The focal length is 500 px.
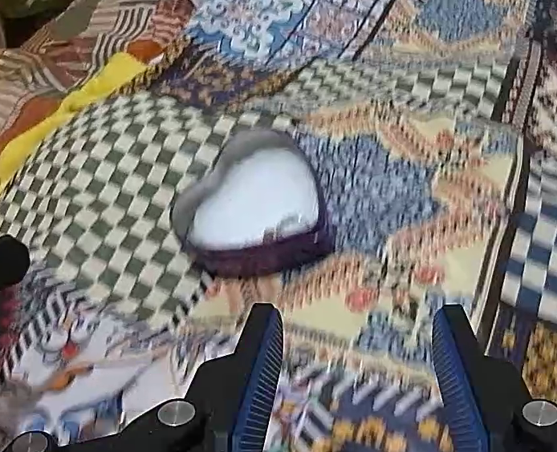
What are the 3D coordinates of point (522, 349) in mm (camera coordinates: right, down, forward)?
(123, 65, 227)

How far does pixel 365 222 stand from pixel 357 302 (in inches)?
3.04

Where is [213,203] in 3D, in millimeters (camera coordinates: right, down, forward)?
(-43, -14, 326)

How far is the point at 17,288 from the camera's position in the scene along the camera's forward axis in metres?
0.311

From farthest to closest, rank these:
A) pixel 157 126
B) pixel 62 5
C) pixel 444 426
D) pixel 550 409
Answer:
pixel 62 5 → pixel 157 126 → pixel 444 426 → pixel 550 409

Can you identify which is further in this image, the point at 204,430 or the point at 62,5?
the point at 62,5

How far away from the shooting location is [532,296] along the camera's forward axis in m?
0.243

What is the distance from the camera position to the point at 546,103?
1.236 ft

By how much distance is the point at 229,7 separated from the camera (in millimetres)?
540

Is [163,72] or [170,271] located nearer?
[170,271]

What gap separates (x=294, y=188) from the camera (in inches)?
12.26

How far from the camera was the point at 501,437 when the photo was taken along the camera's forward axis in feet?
0.231

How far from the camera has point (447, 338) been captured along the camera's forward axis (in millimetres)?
103

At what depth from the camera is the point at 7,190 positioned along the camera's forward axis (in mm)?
421

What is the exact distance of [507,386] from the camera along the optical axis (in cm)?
8.3

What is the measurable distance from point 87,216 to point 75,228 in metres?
0.013

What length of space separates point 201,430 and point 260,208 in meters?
0.235

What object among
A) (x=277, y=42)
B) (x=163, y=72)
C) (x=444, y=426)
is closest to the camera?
(x=444, y=426)

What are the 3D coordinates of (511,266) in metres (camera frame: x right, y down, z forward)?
(0.127, 0.024, 0.251)

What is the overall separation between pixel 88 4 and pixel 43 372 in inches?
41.94

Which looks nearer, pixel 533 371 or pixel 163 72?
pixel 533 371

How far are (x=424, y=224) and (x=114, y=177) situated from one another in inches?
9.30

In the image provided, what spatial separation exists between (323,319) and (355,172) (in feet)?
0.421
